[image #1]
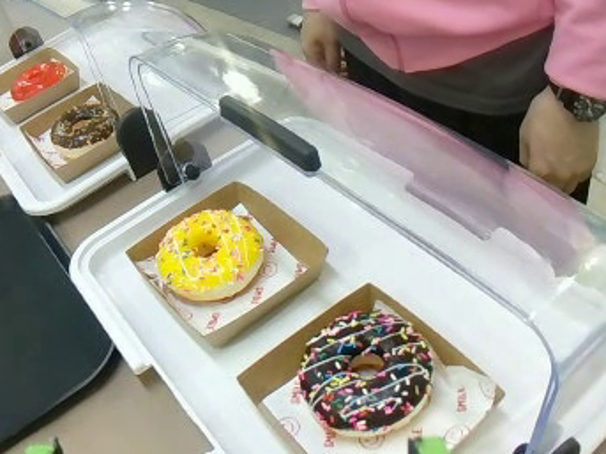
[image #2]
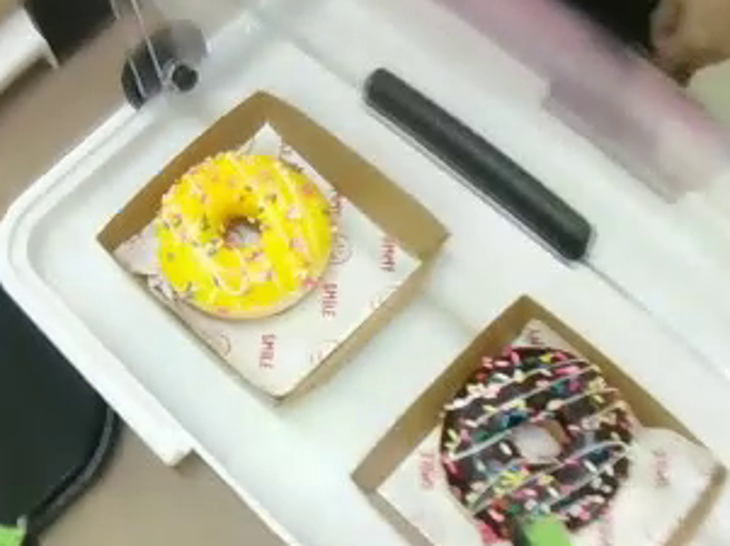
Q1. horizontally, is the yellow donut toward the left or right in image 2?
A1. Left

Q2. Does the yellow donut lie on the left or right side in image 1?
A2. Left

